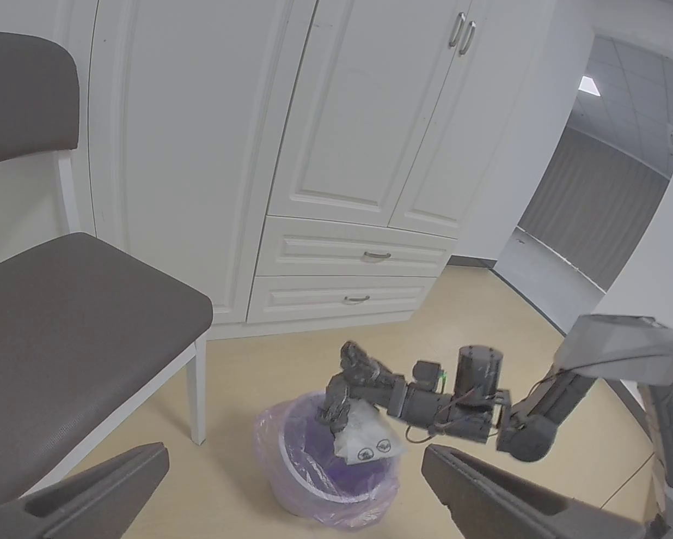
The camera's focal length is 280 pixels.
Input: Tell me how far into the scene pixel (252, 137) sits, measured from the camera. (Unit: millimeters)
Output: 568 millimetres
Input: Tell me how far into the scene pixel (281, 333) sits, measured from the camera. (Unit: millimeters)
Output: 975 millimetres
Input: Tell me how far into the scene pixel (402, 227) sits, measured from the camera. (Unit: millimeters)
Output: 940 millimetres
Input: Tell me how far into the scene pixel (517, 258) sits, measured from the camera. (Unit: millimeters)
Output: 3460 millimetres
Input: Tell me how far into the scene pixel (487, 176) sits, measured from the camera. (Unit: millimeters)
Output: 997 millimetres
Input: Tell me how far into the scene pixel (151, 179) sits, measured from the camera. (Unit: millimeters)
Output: 505 millimetres
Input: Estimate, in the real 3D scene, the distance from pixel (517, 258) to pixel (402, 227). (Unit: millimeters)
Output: 3317 millimetres
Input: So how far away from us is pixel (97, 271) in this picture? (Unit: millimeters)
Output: 338 millimetres
